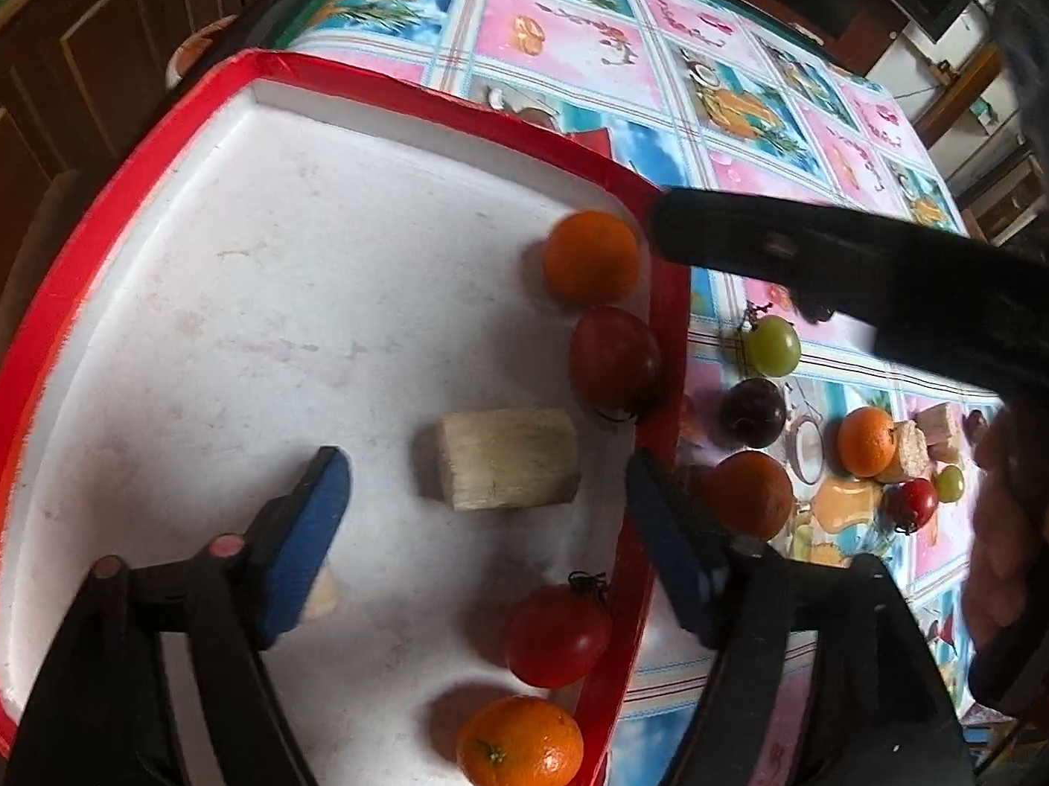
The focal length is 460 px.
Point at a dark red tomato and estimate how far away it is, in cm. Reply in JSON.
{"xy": [614, 357], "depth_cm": 13.8}
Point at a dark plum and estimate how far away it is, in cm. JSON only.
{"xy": [754, 409], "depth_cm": 15.1}
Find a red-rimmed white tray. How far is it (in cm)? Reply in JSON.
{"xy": [121, 216], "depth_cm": 11.9}
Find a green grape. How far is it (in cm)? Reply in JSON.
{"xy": [774, 346], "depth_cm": 16.5}
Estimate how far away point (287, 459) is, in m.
0.123
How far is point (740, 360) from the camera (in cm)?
18.2
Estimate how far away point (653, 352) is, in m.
0.140
